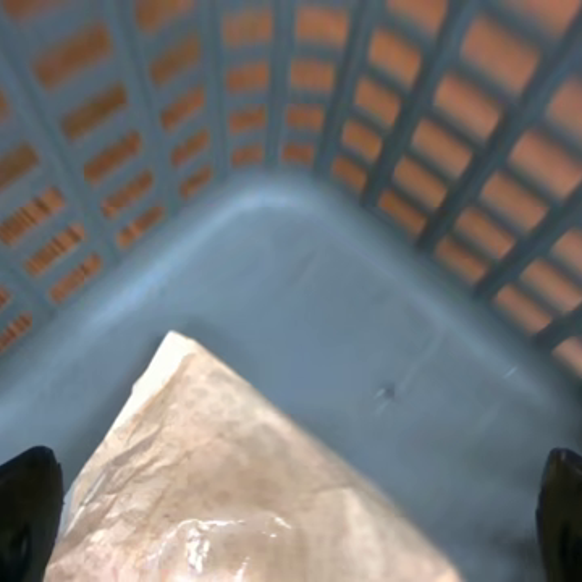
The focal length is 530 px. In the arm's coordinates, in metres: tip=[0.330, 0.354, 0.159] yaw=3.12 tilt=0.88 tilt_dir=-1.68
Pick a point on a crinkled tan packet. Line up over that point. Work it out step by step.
Crinkled tan packet: pixel (243, 469)
Spot straight below the gripper: (255, 503)
Gap right in the image ≈ -0.005 m
Gap up in the image ≈ 0.014 m
Image right, in the arm's axes = (cos(yaw), sin(yaw)) = (cos(3.12), sin(3.12)) = (-1.000, 0.022)
Image up, in the arm's axes = (-sin(yaw), cos(yaw)) = (-0.022, -1.000)
Move = gap right × image right + gap up × image up = -0.005 × (-1.000, 0.022) + 0.014 × (-0.022, -1.000) = (0.005, -0.014) m
Goal = tip + move = (0.330, 0.354) + (0.005, -0.014) = (0.335, 0.340) m
Length of the move = √(0.005² + (-0.014)²) = 0.015 m
Lined up before moving (within 0.02 m)? 0.015 < 0.02, so yes
